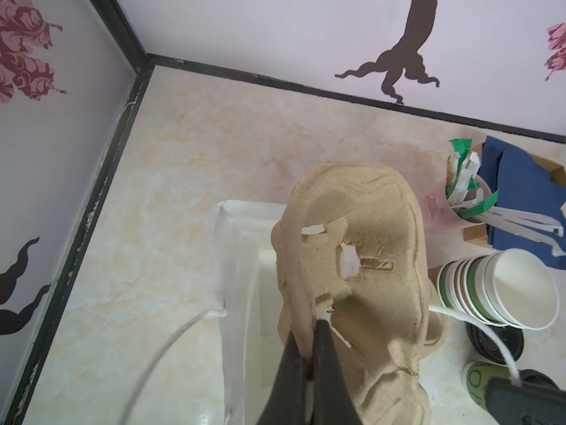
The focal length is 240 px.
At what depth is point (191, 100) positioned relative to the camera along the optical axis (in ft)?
1.746

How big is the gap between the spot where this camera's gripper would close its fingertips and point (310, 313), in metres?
0.022

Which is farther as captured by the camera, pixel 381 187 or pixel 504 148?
pixel 504 148

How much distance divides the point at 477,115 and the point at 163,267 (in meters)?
0.832

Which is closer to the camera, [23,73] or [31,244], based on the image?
[23,73]

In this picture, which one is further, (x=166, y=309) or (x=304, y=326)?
(x=166, y=309)

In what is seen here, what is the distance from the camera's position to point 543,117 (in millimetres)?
572

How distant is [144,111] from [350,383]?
0.587m

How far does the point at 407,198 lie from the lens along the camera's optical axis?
127 mm

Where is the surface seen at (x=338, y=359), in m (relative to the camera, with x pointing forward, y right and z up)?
(0.075, 0.018, -0.043)

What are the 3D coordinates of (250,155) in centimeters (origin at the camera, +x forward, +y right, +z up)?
(50.6, -6.5, 11.3)

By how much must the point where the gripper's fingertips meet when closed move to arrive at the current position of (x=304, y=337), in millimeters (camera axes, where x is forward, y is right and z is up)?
(-18, -2, 9)

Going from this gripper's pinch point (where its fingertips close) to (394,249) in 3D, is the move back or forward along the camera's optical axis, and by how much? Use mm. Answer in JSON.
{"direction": "forward", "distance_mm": 40}

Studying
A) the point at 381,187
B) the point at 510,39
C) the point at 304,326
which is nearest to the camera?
the point at 304,326

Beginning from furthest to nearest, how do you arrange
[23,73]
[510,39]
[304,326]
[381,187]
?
[510,39] > [23,73] > [381,187] > [304,326]

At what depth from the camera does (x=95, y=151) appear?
1.693 ft

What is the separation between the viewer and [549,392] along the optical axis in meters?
0.115

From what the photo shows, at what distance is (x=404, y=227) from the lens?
0.438 feet

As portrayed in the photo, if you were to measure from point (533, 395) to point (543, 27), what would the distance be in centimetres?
62.7

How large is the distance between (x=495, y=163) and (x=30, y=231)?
0.861 metres

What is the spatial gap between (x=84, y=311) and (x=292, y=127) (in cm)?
48.4

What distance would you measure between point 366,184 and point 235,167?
0.421 m

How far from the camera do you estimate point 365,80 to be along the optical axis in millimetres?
555

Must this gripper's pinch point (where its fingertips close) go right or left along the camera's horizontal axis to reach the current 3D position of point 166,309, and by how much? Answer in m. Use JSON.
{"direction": "left", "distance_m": 0.202}

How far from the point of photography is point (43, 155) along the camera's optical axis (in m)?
0.420

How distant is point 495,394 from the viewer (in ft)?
0.418

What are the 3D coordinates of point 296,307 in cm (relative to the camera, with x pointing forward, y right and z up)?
(7.8, 0.5, -2.9)
